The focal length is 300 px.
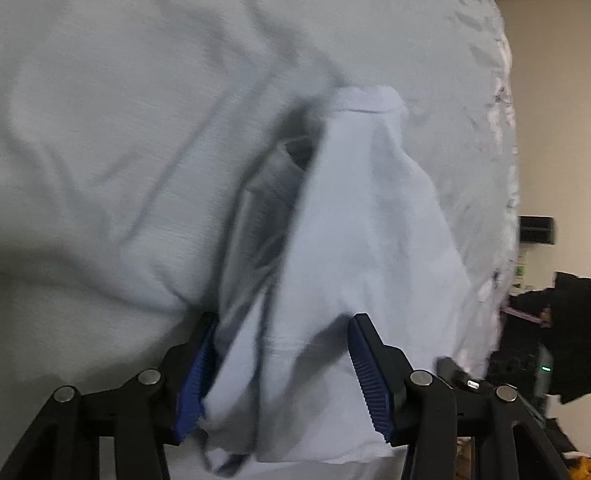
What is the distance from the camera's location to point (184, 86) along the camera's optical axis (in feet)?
0.293

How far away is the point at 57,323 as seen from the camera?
7.2 cm

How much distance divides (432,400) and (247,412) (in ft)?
0.234

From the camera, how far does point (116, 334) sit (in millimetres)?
86

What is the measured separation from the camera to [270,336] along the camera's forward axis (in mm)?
101

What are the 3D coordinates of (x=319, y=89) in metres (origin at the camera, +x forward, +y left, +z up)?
(0.127, -0.012, 0.070)

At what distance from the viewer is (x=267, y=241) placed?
4.32 inches

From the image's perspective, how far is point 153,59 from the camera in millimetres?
80

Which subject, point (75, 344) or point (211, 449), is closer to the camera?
point (75, 344)

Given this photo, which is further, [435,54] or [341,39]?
[435,54]

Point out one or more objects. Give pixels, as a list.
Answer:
- shirt (356, 248)
- bed (57, 91)

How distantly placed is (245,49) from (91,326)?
11.7 cm

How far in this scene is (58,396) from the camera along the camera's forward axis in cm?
5.5

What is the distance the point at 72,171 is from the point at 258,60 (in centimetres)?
8.2

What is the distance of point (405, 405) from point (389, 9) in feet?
0.727

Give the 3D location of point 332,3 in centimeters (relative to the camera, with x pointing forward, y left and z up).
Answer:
(11.9, -2.1, 12.3)

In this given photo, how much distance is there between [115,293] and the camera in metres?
0.085

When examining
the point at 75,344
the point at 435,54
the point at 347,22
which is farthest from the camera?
the point at 435,54
